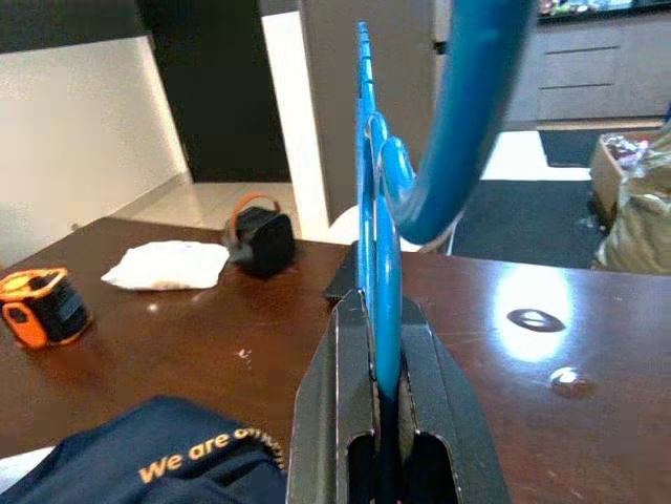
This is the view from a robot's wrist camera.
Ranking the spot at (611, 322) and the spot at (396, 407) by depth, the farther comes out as the spot at (611, 322).
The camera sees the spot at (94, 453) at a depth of 269 mm.
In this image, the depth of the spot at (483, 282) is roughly 483 mm.
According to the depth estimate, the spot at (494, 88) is 56 mm from the camera.
